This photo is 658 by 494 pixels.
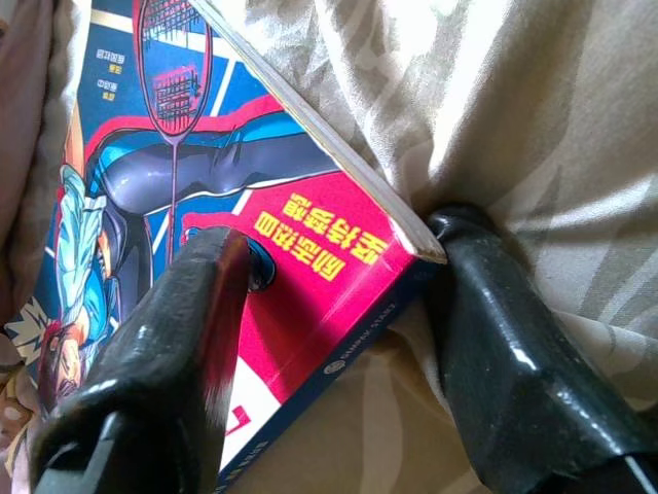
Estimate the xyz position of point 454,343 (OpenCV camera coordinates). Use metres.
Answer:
(0.026, 0.021, 0.084)

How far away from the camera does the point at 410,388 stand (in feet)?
0.31

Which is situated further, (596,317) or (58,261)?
(58,261)

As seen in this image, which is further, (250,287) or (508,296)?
(250,287)

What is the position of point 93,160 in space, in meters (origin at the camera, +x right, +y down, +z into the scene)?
(-0.090, -0.031, 0.156)

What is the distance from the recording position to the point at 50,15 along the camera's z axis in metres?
0.23

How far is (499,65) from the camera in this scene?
73 mm

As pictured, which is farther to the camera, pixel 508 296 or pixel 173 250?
pixel 173 250

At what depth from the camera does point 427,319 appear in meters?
0.10

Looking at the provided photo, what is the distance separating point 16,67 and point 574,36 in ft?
0.89

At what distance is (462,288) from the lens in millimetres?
80

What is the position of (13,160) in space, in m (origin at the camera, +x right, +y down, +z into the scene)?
(-0.181, -0.046, 0.234)

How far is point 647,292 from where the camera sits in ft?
0.23

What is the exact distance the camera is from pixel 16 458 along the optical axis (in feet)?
0.68

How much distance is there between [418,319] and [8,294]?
0.782ft

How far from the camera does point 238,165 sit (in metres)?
0.11

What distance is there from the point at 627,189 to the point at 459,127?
31 millimetres

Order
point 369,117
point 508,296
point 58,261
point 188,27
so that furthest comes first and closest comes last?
point 58,261 > point 188,27 > point 369,117 > point 508,296

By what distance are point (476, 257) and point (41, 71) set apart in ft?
0.87

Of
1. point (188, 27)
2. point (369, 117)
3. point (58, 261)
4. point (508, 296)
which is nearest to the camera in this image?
point (508, 296)

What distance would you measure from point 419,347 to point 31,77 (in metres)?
0.26

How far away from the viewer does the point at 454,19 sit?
0.08m

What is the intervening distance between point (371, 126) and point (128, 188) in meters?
0.09
